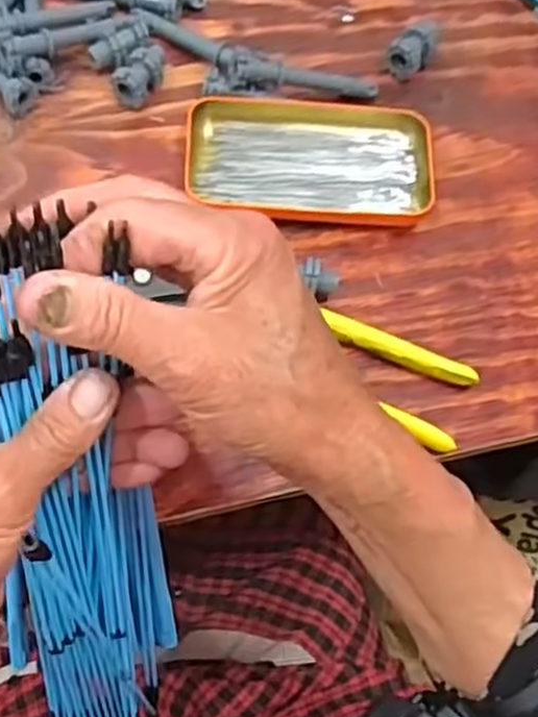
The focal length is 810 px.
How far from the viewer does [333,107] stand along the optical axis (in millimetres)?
532

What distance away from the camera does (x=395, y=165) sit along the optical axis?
1.716 feet

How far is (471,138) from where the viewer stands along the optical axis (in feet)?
1.829

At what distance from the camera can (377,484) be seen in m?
0.280

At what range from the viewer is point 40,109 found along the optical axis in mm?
522

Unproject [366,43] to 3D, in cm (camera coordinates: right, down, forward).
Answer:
(6.1, -20.4, 57.8)

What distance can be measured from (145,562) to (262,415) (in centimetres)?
17.7

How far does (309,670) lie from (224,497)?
22.7cm

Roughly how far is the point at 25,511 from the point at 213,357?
87mm

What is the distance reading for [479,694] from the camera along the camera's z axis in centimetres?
30.5

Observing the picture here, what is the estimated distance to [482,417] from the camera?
46.4 cm

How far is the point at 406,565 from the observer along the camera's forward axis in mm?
301

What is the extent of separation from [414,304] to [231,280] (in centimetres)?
23.3

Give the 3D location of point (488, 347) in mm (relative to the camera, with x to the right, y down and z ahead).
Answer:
(124, -3, 484)

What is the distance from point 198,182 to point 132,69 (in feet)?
0.274

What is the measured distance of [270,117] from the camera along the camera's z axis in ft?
1.739

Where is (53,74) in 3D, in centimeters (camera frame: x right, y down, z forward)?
(-13.7, -17.5, 52.9)
